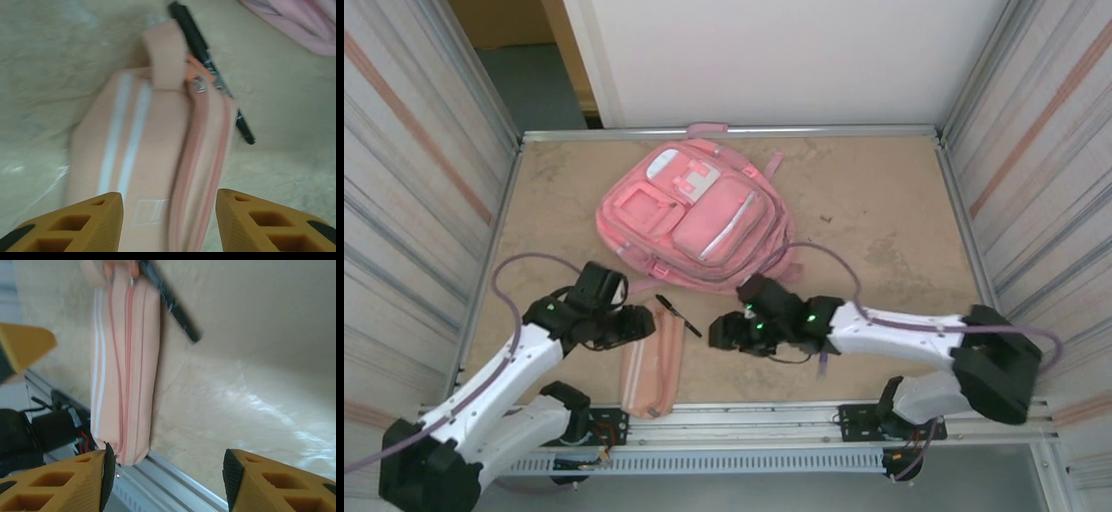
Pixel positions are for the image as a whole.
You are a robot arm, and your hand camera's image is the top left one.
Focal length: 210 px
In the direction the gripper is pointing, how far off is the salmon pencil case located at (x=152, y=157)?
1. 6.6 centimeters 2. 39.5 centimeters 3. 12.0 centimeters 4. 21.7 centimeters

1.

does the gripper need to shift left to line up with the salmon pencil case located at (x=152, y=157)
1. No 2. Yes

2.

